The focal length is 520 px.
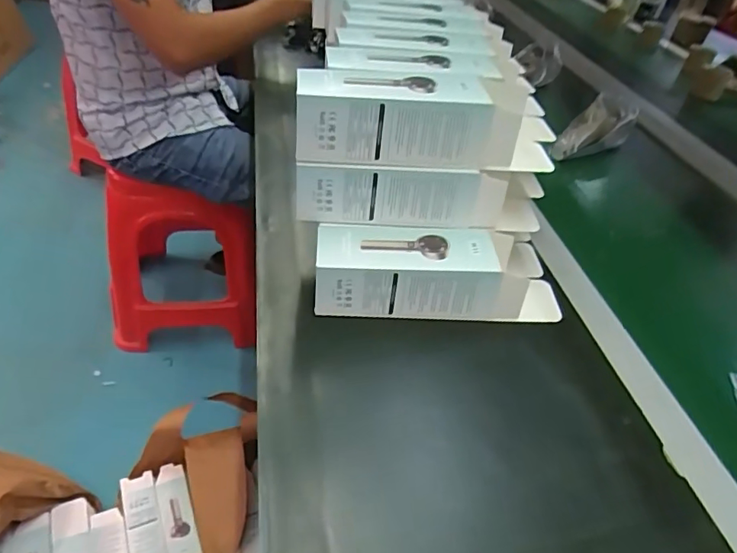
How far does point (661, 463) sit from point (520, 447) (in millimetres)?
103

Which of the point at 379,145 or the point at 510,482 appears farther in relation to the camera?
the point at 379,145

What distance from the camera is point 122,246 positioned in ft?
3.89

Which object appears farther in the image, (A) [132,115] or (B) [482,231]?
(A) [132,115]

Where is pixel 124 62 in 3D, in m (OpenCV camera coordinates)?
(-0.440, -0.386, 0.935)

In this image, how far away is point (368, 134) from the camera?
1.396ft

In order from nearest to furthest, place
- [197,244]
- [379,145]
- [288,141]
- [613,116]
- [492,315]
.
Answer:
[379,145] → [492,315] → [288,141] → [613,116] → [197,244]

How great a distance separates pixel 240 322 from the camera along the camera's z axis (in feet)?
4.27

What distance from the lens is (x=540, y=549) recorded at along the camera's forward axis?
33.4 centimetres

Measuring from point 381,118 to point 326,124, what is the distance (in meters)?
0.04

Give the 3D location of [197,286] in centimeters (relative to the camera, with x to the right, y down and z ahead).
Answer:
(-53.6, 3.0, 162.8)

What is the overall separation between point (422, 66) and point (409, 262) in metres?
0.18

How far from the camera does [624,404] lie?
421 mm

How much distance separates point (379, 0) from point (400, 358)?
452mm

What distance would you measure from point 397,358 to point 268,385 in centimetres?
10.9

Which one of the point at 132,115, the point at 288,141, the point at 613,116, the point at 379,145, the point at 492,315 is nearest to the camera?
the point at 379,145

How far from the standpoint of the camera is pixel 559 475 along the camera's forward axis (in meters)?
0.37

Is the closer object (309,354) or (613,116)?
(309,354)

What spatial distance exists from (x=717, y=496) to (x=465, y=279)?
0.24 meters

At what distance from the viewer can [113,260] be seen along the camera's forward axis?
3.984ft

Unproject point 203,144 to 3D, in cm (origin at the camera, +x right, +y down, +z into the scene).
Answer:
(-32.1, -25.6, 100.7)

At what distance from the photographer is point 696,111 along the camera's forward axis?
3.546 ft

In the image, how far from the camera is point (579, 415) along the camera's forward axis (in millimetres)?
415
